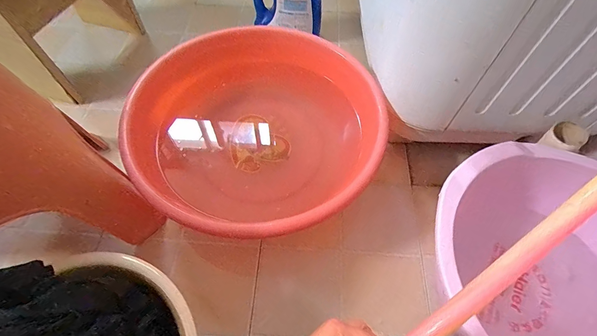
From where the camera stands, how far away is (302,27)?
81.1cm

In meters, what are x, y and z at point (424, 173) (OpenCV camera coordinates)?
(0.272, 0.012, 0.652)

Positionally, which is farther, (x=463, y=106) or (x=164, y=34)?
(x=164, y=34)

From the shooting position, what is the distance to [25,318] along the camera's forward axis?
314 mm

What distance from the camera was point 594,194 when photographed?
0.843ft

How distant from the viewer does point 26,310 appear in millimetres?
313

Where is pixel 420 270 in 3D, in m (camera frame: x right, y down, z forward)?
(0.220, 0.185, 0.545)

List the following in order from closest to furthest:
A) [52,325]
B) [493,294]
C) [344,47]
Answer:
[493,294], [52,325], [344,47]

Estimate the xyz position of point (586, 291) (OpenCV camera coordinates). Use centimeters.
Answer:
(48.7, 20.9, 51.2)

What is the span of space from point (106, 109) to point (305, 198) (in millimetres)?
536

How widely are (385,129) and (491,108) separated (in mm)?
181

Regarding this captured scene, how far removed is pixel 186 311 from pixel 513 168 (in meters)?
0.522

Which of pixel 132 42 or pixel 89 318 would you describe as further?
pixel 132 42

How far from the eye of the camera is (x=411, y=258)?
0.559m

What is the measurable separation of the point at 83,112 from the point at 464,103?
0.803 metres

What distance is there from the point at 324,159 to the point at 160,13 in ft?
2.864

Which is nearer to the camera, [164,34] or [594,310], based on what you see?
[594,310]

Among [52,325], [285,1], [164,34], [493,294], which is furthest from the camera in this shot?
[164,34]

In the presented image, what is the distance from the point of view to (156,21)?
107.7 centimetres

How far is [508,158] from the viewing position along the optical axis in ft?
1.508

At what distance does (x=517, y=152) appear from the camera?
1.521 ft

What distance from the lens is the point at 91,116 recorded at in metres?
0.716

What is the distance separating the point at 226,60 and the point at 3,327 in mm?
568
